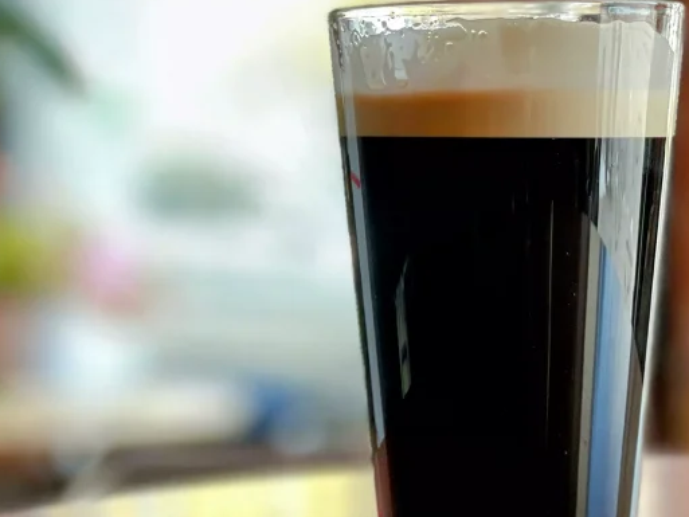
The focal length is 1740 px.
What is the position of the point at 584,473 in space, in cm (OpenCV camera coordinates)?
(7, 7, 54)

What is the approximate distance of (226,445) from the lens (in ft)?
10.6

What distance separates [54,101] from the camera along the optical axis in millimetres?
3752

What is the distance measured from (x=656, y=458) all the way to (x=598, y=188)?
0.36 metres

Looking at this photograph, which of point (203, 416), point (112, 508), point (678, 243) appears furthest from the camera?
point (203, 416)

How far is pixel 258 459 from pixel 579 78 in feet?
7.99

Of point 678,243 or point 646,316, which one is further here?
point 678,243

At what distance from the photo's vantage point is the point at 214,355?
364cm

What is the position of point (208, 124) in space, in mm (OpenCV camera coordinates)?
(-284, -281, 3637)

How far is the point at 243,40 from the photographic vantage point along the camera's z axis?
3598 millimetres

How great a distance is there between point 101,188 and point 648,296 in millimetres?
3211

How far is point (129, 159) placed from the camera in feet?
12.1

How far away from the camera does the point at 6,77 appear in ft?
12.1

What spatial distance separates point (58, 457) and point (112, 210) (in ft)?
2.04

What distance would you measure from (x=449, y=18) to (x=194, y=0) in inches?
124

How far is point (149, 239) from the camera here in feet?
12.1

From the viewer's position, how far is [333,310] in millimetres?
3583

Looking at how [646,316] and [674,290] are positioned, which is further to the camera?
[674,290]

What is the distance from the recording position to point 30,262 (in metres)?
3.46

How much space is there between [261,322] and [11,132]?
0.71m

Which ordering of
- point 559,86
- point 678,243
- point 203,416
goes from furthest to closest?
point 203,416 → point 678,243 → point 559,86

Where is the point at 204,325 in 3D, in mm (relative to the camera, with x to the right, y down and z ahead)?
(-293, 141, 3640)

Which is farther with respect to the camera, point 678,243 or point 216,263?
point 216,263
